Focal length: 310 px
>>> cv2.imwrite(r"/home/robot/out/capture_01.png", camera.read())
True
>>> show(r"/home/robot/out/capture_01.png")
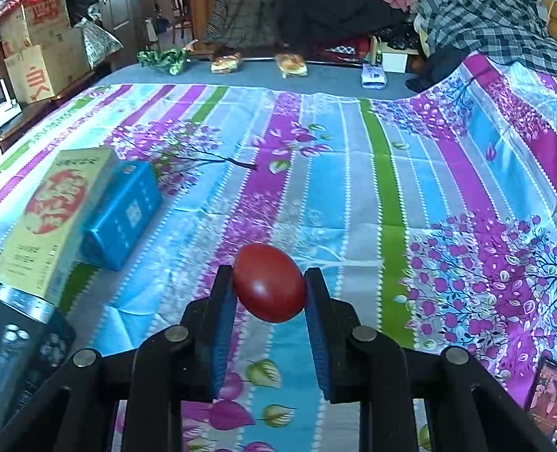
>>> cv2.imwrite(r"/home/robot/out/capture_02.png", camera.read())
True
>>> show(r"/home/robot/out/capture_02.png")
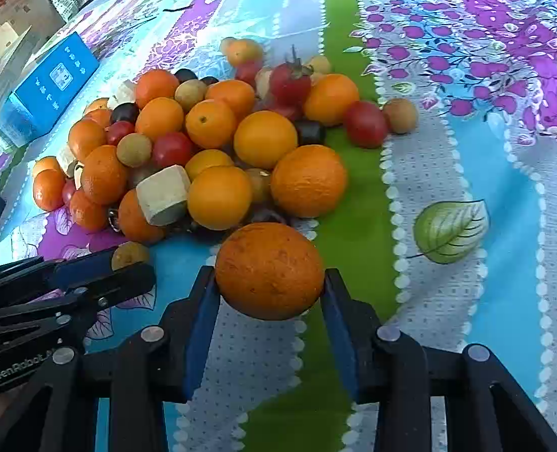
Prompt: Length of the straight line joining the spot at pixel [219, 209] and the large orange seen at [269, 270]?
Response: My estimate is 2.4 in.

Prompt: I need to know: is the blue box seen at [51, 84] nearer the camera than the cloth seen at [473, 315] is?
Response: no

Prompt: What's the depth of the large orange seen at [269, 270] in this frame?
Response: About 4.1 in from the camera.

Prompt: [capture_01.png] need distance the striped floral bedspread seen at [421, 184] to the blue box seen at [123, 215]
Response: Around 21.1 in.

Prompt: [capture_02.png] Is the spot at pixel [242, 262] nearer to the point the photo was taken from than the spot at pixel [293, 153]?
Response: yes

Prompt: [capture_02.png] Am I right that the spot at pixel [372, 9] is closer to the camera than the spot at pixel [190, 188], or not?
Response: no

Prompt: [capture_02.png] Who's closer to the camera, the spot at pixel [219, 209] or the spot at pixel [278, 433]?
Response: The spot at pixel [278, 433] is nearer the lens.

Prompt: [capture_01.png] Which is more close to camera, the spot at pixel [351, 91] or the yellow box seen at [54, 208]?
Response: The yellow box seen at [54, 208] is closest.

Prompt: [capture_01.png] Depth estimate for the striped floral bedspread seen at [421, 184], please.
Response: The striped floral bedspread seen at [421, 184] sits about 22.3 in away.

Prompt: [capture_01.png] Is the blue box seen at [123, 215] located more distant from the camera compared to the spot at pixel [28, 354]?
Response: yes

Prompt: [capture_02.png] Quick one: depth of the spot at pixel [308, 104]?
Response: Looks like 7.7 in.

